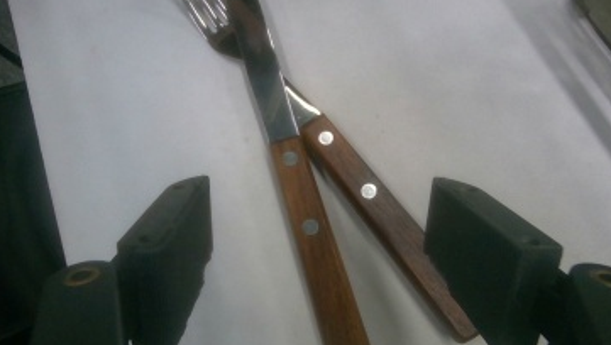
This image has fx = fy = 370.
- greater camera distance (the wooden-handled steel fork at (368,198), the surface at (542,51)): The surface at (542,51).
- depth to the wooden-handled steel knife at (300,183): 141 mm.
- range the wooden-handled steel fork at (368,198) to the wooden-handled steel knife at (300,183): 26 mm.
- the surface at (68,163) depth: 157 mm.
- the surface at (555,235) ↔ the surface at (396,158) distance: 66 mm.
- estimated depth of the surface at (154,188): 153 mm.
